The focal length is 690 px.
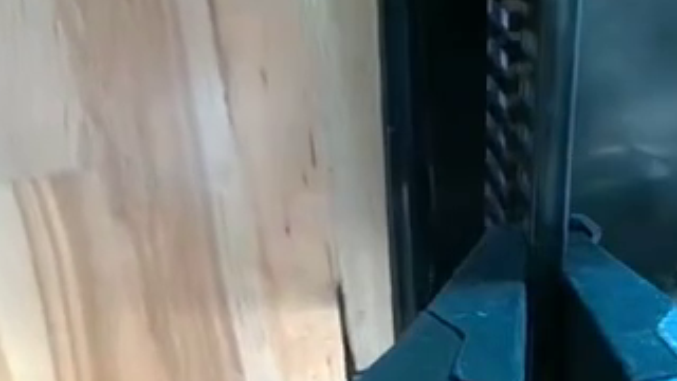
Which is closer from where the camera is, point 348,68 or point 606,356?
point 606,356

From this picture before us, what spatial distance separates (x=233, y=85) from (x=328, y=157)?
0.04 meters

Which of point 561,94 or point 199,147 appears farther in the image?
point 199,147

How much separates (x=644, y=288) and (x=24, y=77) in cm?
21.1

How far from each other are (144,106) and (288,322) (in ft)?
0.31

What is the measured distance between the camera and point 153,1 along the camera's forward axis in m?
0.23

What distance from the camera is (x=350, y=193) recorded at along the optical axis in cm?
25.5

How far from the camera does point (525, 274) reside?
0.09m

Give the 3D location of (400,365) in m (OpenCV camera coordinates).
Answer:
(0.006, 0.016, 0.065)

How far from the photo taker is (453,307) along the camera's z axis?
3.00 inches

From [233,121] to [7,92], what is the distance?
0.225 feet

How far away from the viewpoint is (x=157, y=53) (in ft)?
0.77

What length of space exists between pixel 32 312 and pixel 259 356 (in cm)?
7.8

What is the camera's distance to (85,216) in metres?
0.25

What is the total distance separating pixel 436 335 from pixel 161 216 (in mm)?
196

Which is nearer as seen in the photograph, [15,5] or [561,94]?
[561,94]

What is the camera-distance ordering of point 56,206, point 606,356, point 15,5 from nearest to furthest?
point 606,356
point 15,5
point 56,206

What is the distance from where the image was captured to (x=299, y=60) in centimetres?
23.7

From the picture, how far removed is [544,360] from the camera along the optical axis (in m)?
0.09

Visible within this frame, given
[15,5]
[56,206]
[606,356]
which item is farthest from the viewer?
[56,206]

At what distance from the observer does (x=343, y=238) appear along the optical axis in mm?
261

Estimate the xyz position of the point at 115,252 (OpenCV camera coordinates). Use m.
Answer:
(-0.075, 0.021, 0.256)

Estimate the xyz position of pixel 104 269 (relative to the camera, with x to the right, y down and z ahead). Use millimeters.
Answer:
(-78, 27, 258)
